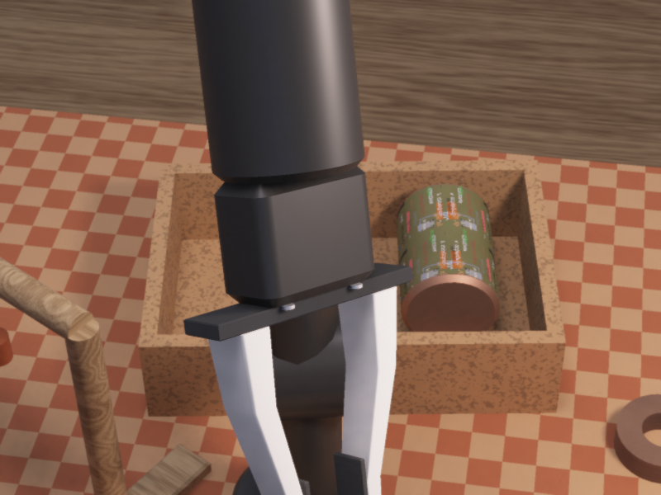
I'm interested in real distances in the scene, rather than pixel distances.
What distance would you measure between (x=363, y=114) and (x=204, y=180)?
54.84 inches

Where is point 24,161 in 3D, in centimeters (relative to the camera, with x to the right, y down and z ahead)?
(-26.8, -7.6, 134.9)

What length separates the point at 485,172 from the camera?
3.995ft

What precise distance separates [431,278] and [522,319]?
4.15 inches

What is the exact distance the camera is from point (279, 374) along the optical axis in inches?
35.66

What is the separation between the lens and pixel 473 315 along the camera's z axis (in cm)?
115.1

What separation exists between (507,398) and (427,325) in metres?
0.086

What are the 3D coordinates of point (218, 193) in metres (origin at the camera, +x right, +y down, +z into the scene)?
(-0.040, -0.019, 0.553)

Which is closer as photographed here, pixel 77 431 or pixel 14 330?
pixel 77 431

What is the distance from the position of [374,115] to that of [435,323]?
4.804 feet

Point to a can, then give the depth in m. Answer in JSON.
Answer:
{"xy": [447, 261], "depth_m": 1.138}

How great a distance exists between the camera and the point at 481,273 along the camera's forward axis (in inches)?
44.83

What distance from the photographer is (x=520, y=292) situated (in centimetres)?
121.8

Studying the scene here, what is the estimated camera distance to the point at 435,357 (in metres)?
1.089

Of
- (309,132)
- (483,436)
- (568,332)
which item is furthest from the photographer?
(568,332)

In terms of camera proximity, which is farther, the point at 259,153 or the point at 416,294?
the point at 416,294

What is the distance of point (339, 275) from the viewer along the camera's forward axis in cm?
56.4

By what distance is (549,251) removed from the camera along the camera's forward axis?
114.7cm
